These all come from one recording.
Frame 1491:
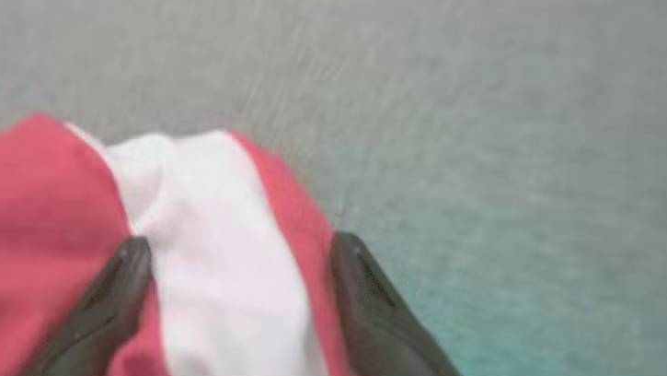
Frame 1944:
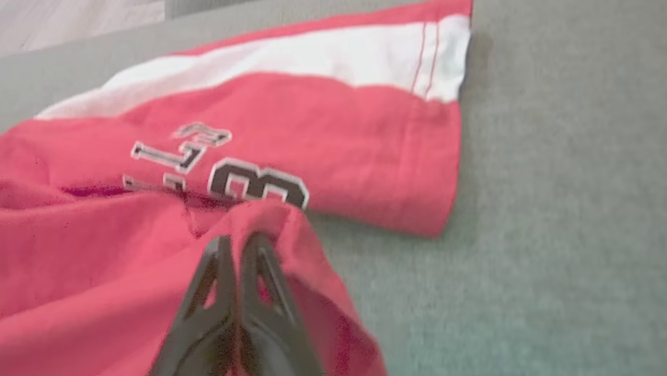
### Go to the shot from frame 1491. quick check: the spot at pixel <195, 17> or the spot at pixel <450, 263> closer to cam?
The spot at pixel <450, 263>

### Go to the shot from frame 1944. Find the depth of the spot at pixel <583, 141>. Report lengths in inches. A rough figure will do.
7 inches

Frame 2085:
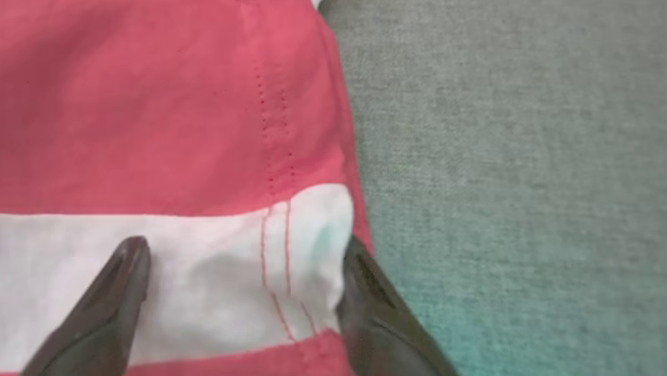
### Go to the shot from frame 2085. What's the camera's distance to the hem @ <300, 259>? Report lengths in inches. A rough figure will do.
4 inches

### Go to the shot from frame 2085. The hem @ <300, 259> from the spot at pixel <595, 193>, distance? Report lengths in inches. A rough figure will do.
3 inches

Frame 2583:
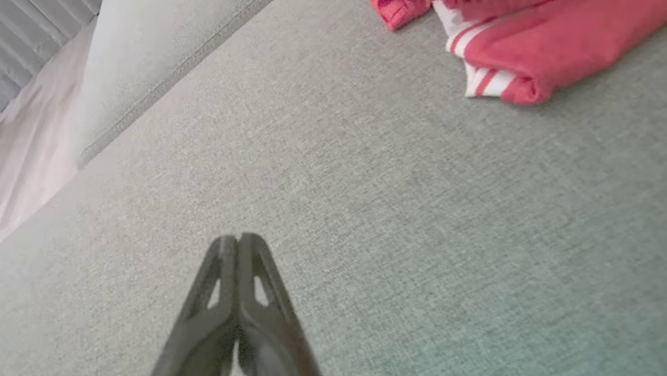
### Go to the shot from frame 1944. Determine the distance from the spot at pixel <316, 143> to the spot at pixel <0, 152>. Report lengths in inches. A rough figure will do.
5 inches

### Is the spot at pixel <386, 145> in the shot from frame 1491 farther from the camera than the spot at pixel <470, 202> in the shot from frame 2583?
No

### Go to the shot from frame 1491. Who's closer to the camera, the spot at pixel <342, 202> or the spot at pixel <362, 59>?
The spot at pixel <342, 202>

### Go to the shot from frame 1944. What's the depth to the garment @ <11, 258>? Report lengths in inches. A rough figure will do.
5 inches

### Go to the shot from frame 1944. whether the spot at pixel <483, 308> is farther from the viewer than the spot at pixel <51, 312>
Yes

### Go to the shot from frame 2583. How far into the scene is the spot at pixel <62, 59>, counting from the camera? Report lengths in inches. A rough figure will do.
118 inches

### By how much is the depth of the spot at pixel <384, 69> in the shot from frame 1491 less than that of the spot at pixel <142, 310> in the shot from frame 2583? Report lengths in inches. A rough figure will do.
3 inches

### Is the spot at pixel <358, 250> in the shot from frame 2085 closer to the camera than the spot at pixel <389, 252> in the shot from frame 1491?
Yes

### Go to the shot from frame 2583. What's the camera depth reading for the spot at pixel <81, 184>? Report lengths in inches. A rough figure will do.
15 inches

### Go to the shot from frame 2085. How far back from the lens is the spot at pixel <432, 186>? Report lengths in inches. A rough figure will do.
5 inches

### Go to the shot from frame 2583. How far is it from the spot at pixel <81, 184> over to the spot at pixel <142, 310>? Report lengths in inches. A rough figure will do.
8 inches

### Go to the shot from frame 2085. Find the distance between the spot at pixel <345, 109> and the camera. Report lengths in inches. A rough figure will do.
5 inches

